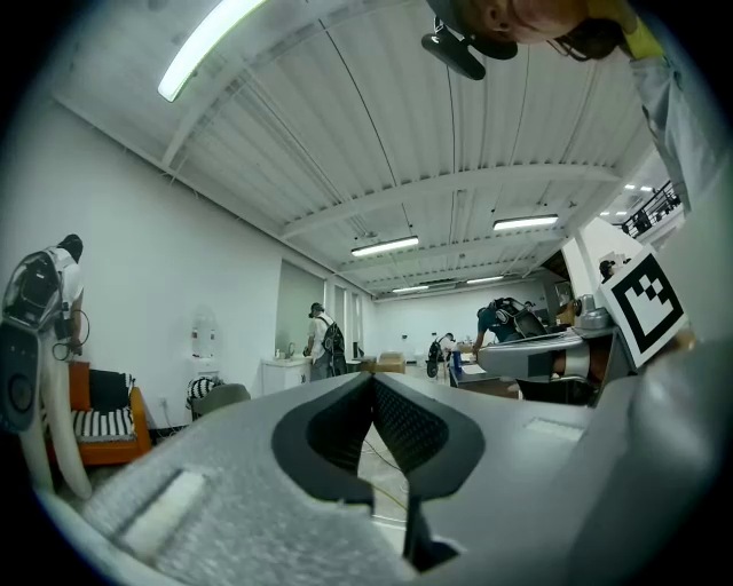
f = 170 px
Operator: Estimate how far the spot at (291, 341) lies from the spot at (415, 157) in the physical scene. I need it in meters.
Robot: ~3.278 m
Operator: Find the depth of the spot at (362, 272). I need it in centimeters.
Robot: ~484.6 cm
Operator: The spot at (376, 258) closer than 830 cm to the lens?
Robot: yes
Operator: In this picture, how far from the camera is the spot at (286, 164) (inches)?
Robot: ~63.4 in
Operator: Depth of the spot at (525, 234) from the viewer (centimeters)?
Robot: ~297.1 cm
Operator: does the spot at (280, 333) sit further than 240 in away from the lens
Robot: no
